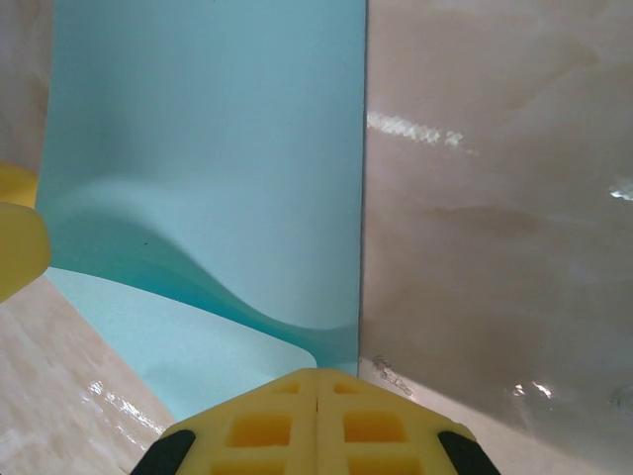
Query: Which direction and how far sideways to align the fingertips with the paper located at column 201, row 180?
Result: 3.3 cm left
Query: How far must the jaws travel forward to reach the level of the paper located at column 201, row 180?
Result: Around 3.9 cm
